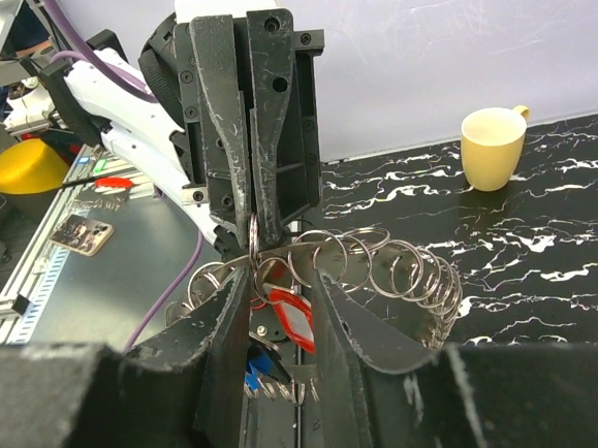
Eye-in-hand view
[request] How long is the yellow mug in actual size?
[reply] About 120mm
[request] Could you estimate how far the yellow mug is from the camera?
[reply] About 566mm
